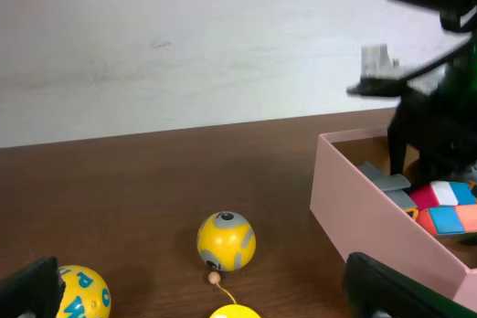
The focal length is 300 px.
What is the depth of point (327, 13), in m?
0.531
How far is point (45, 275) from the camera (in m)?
0.086
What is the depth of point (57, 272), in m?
0.094
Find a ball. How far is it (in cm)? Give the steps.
Location: (226, 237)
Edge pixels: (197, 241), (255, 241)
Size in the image = 255 - 197 = 58 px
Physical size ≈ 5.5 cm
Depth = focal length * physical size / size in the image = 300 * 5.5 / 58 = 28.4 cm
